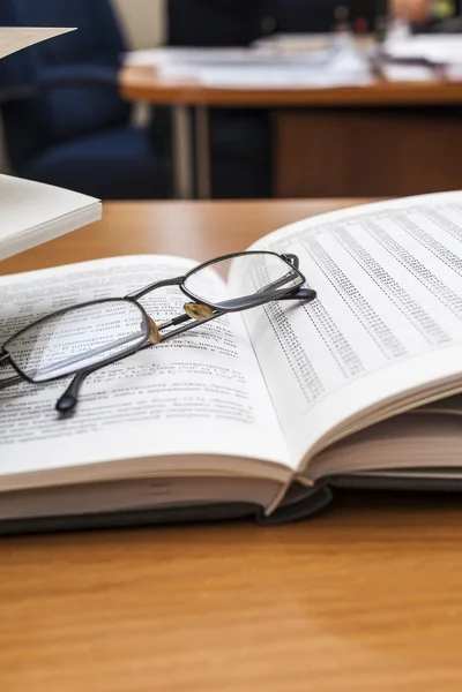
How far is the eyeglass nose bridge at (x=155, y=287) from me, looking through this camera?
44.1 cm or so.
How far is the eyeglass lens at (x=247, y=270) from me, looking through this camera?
47.0 cm or so.
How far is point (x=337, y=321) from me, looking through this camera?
41.5 cm or so.
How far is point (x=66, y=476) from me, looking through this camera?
38.1 cm or so.
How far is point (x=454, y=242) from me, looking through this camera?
44.3 cm or so.
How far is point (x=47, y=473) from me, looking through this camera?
38.1 cm or so.
